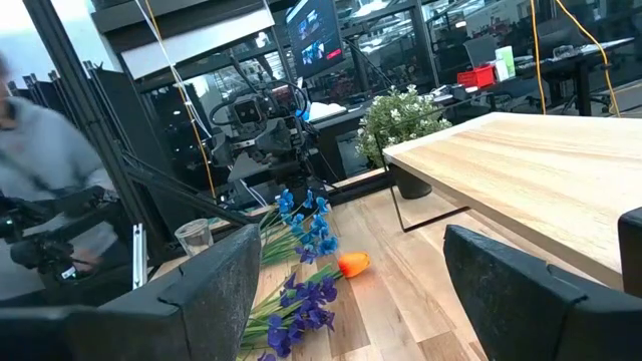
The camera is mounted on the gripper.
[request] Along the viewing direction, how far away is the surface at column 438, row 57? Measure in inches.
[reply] Its depth is about 144.7 in.
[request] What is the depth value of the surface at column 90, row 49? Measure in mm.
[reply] Estimated at 2948 mm.
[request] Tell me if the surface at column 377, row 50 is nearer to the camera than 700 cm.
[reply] yes
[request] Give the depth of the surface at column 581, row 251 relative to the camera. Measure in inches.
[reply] Close to 6.4 in.
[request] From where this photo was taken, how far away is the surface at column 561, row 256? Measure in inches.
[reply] Somewhere near 7.0 in.
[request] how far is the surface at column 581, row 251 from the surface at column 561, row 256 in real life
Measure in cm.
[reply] Best guess: 1.5 cm.
